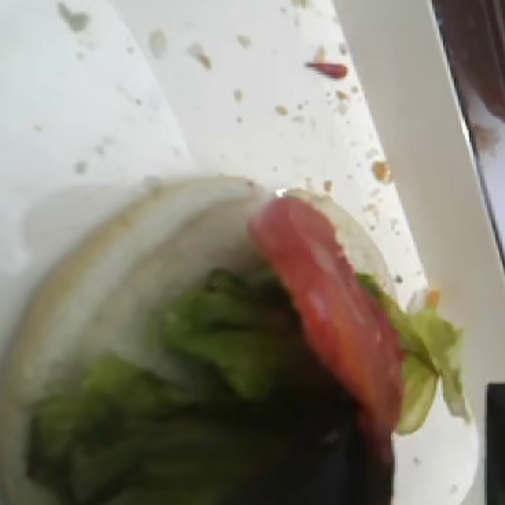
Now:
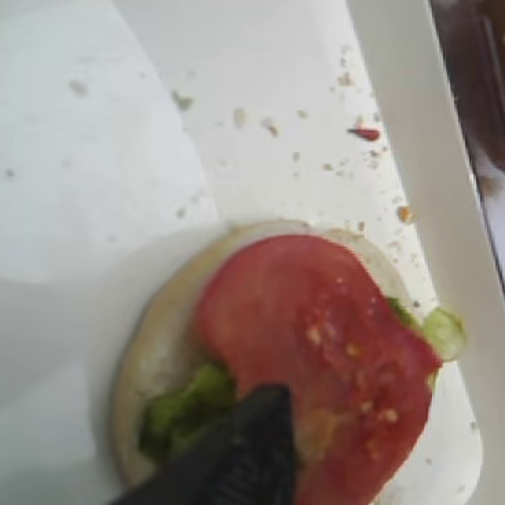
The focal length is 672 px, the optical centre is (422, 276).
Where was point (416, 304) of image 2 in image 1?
[397, 280]
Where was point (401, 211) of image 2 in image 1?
[377, 167]
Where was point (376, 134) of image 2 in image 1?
[343, 70]
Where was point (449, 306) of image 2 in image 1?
[436, 281]
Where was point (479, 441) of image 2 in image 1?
[474, 435]
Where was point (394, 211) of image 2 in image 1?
[368, 167]
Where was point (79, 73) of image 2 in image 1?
out of view
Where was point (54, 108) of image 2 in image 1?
out of view
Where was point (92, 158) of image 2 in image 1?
out of view
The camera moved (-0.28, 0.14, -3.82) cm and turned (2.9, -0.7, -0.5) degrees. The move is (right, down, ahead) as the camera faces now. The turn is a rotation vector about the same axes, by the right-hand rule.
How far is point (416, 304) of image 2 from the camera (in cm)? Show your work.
Same point in image 1: (397, 280)
Lens distortion: small
Without the rotation = (397, 280) rotated by (-2.9, 0.7, 0.5) degrees = (405, 314)
Parallax in x = 405 - 416 = -11 px
Pixels from centre = 405 - 422 = -17 px
Depth = (focal length × move right - pixels from centre × move ahead) / parallax = (672 × (-0.28) - (-17) × (-3.82)) / (-11) = (-188.16 - 64.94) / (-11) = -253.1 / (-11) = 23.0 cm
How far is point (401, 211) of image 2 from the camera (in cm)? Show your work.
Same point in image 1: (377, 167)
Lens distortion: small
Without the rotation = (377, 167) rotated by (-2.9, 0.7, 0.5) degrees = (386, 201)
Parallax in x = 386 - 401 = -15 px
Pixels from centre = 386 - 422 = -36 px
Depth = (focal length × move right - pixels from centre × move ahead) / parallax = (672 × (-0.28) - (-36) × (-3.82)) / (-15) = (-188.16 - 137.52) / (-15) = -325.68 / (-15) = 21.7 cm
